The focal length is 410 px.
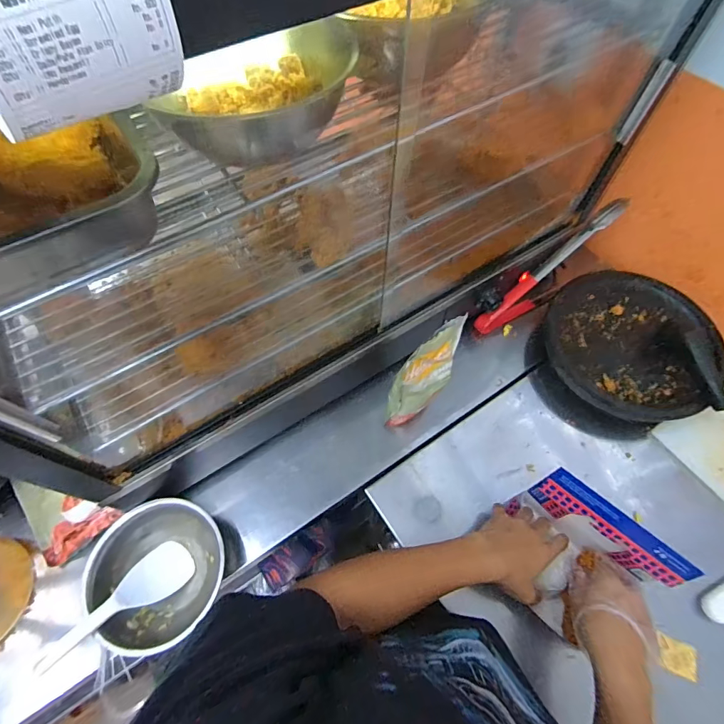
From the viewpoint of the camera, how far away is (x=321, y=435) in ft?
2.30

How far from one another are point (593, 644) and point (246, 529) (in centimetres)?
48.0

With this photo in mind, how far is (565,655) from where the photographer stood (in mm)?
548

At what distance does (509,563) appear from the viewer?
497 millimetres

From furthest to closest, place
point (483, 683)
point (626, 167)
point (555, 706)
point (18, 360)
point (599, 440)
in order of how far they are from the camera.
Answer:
point (626, 167)
point (599, 440)
point (555, 706)
point (18, 360)
point (483, 683)

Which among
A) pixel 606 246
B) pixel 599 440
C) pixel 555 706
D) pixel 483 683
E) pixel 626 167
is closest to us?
pixel 483 683

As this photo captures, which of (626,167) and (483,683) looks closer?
(483,683)

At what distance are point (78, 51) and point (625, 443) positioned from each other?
794 millimetres

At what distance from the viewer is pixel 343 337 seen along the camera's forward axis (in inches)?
24.81

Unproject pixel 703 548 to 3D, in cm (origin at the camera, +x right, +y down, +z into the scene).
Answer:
(50.0, 27.3, 60.1)

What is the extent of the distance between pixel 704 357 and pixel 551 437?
26.2 cm

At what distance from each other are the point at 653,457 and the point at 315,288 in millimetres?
605

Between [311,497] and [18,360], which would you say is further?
[311,497]

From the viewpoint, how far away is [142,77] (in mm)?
182

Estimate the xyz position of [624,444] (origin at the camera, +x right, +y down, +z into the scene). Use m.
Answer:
(0.433, 0.136, 0.677)

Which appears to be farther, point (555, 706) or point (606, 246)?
point (606, 246)

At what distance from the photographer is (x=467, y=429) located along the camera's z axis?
681 millimetres

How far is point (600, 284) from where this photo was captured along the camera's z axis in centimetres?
75.2

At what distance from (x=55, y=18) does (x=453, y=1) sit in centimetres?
50.4

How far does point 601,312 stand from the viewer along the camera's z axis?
744 mm

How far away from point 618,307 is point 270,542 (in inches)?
28.68

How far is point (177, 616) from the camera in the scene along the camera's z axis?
0.56 m

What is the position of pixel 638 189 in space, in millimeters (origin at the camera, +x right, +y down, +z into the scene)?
(510, -317, 756)
